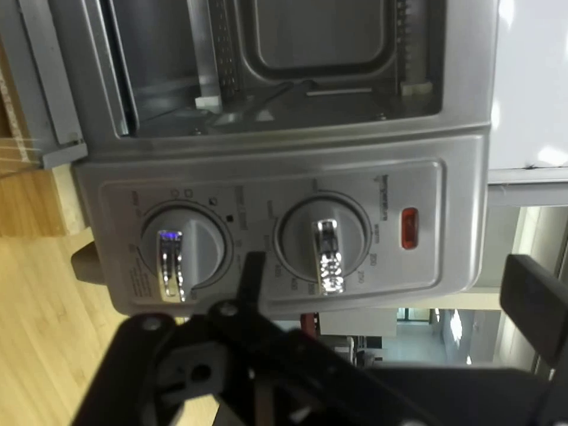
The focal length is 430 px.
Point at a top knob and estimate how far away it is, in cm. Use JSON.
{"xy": [327, 248], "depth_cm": 16.7}
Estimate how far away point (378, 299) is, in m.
0.202
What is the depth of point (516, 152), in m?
0.511
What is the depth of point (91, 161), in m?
0.185
